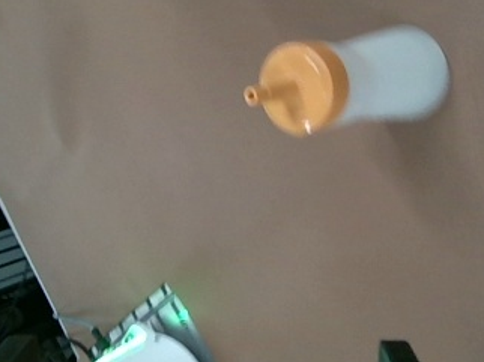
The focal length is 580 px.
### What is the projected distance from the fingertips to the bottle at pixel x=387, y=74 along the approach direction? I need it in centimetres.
22.2

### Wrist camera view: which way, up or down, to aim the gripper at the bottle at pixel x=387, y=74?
up

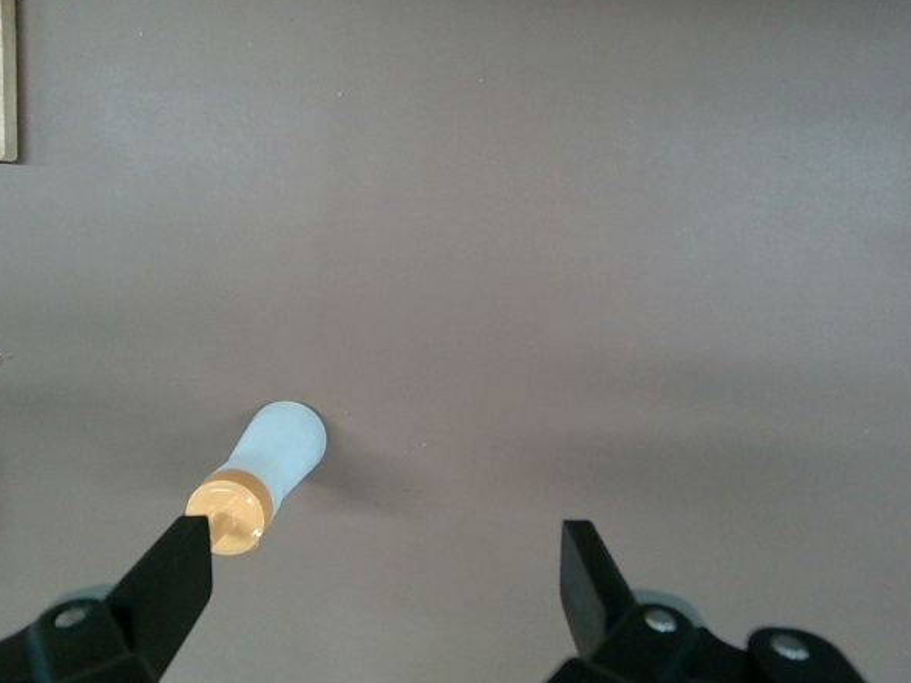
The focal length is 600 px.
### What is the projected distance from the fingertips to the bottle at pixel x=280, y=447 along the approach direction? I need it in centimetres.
28.4

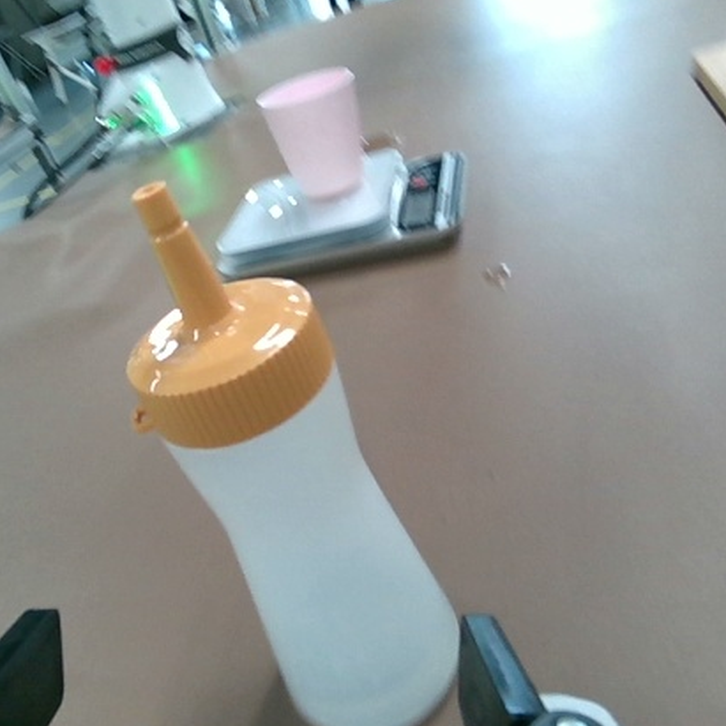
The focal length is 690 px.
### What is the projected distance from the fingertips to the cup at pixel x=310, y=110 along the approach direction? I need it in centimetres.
37.5

